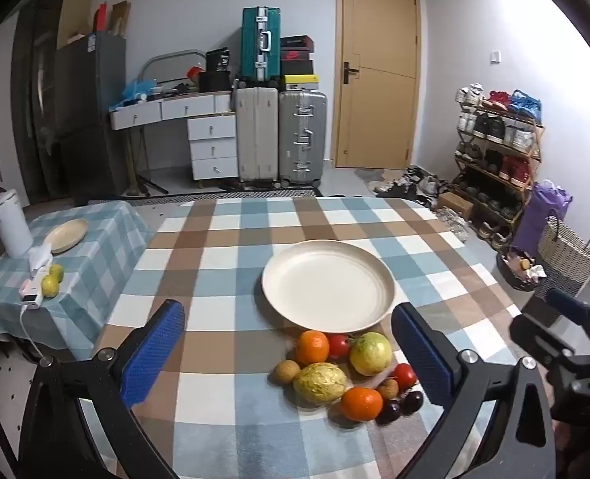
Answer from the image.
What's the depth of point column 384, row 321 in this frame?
The depth is 0.32 m.
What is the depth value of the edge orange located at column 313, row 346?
Around 0.25 m.
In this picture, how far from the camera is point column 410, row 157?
Approximately 2.44 m.
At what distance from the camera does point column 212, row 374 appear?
The depth is 0.24 m.
